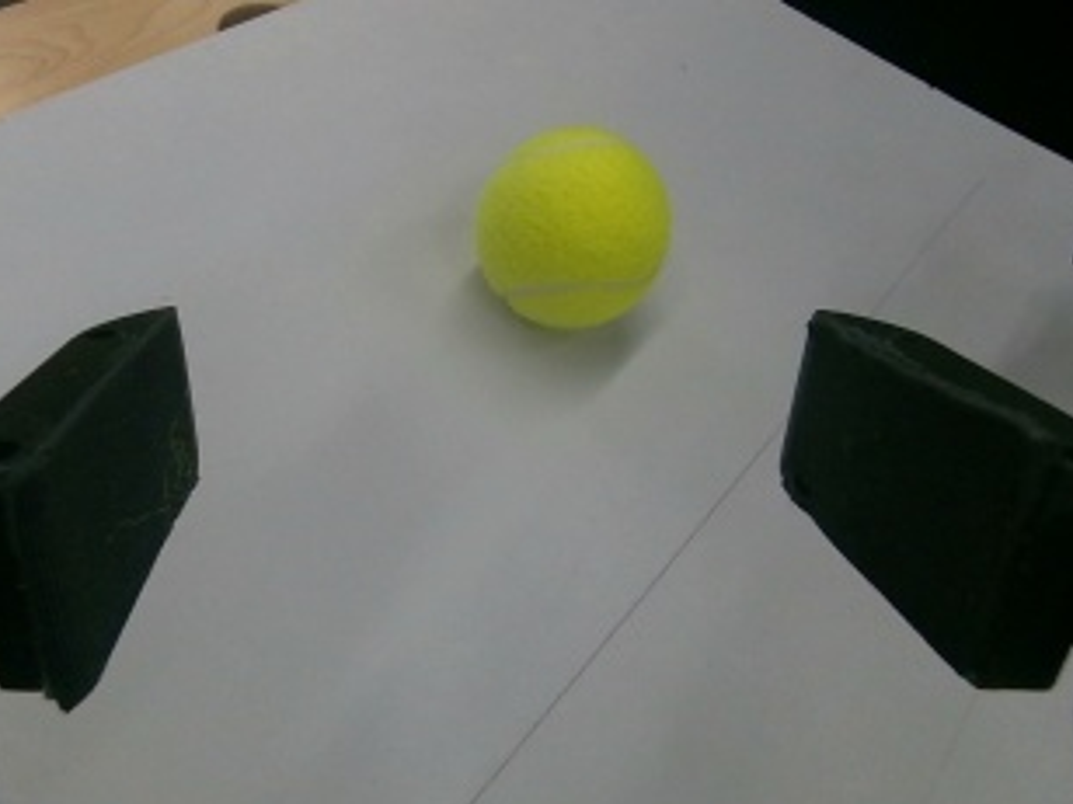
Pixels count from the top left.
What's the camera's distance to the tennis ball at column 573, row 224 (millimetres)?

Roughly 233 millimetres

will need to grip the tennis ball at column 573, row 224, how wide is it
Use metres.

Roughly 0.065 metres

